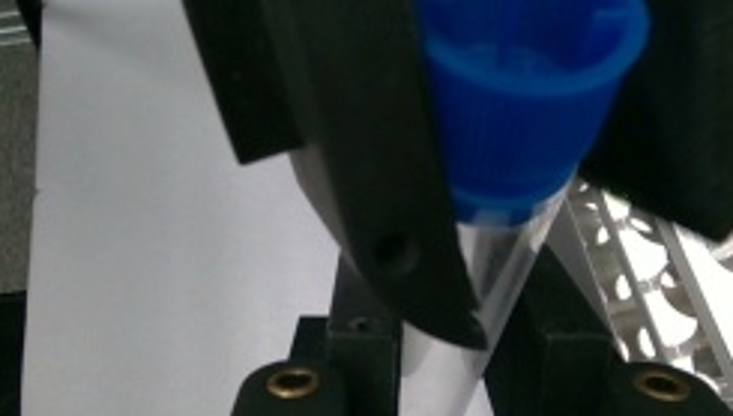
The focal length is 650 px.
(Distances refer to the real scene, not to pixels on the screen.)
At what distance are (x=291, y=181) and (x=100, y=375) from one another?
0.324ft

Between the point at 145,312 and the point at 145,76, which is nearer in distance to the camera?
the point at 145,312

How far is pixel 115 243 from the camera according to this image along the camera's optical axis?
24.8 centimetres

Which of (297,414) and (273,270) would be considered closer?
(297,414)

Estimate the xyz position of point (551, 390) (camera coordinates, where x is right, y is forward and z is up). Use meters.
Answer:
(0.021, 0.072, -0.021)

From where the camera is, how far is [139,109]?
10.88 inches

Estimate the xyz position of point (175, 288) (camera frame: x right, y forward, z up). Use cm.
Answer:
(-7.0, 23.9, -3.0)

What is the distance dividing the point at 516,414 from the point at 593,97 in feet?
0.18

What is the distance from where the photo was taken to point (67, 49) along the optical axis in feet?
0.96

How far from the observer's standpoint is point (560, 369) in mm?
72

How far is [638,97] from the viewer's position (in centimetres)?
6.5

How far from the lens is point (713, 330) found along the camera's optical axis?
5.89 inches

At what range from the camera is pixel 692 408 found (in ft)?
0.21

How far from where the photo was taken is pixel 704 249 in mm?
157

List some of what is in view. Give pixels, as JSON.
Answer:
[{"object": "clear tube", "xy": [441, 390]}]

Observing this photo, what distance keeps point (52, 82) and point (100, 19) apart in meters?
0.04

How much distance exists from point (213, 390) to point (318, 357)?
0.15 metres

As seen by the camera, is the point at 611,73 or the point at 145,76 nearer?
the point at 611,73
